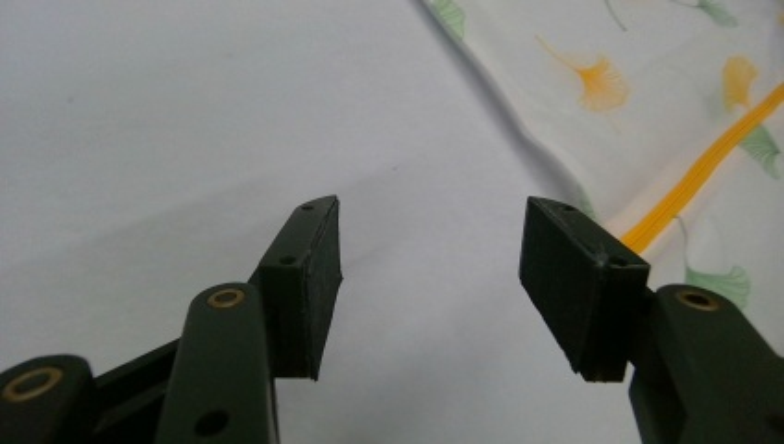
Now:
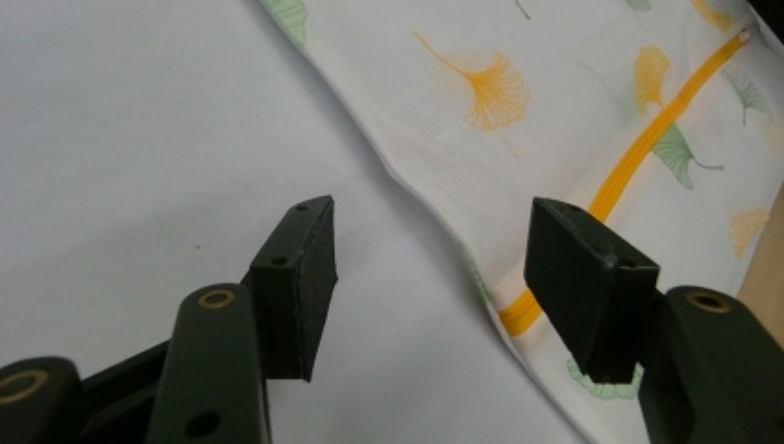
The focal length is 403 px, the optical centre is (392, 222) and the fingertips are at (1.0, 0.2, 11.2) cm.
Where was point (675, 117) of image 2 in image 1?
[762, 118]
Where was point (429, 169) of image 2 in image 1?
[552, 134]
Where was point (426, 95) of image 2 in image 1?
[546, 81]
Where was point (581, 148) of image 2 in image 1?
[674, 135]
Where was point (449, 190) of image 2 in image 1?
[568, 151]
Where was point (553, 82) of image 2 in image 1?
[649, 80]
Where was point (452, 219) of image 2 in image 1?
[572, 171]
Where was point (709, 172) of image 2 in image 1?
out of view
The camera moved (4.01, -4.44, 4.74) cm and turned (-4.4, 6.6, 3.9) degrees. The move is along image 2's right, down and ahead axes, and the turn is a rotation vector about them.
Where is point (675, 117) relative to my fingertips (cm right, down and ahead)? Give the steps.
Same point in image 1: (762, 118)
Lens distortion: small
With the camera's turn undone = (762, 118) rotated by (4.4, -6.6, -3.9) degrees = (684, 73)
Shift in y = 73 - 117 = -44 px
Pixels from centre = 73 - 222 = -149 px
Depth = (focal length * move down - pixels from centre * move ahead) / shift = (403 * (-4.44) - (-149) * 4.74) / (-44) = (-1789.32 - (-706.26)) / (-44) = -1083.06 / (-44) = 24.6 cm
Right of the camera ≈ 17.5 cm
Down from the camera ≈ -6.5 cm
Offset = (right, down, depth) - fingertips = (17.5, -6.5, 24.6) - (1.0, 0.2, 11.2) = (16.5, -6.7, 13.4) cm
If I closed now, would that point be between the fingertips? no
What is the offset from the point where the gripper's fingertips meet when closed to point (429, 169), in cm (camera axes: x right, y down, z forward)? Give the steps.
Same point in image 1: (552, 134)
Lens distortion: small
With the camera's turn undone = (552, 134) rotated by (4.4, -6.6, -3.9) degrees = (496, 96)
Shift in y = 96 - 169 = -73 px
Pixels from centre = 96 - 222 = -126 px
Depth = (focal length * move down - pixels from centre * move ahead) / shift = (403 * (-4.44) - (-126) * 4.74) / (-73) = (-1789.32 - (-597.24)) / (-73) = -1192.08 / (-73) = 16.3 cm
Right of the camera = (x - centre x) * depth / focal length = (429 - 392) * 16.3 / 403 = 1.5 cm
Down from the camera = (y - centre y) * depth / focal length = (169 - 222) * 16.3 / 403 = -2.1 cm
Offset = (right, down, depth) - fingertips = (1.5, -2.1, 16.3) - (1.0, 0.2, 11.2) = (0.5, -2.3, 5.1) cm
If I closed now, would that point be between the fingertips? no
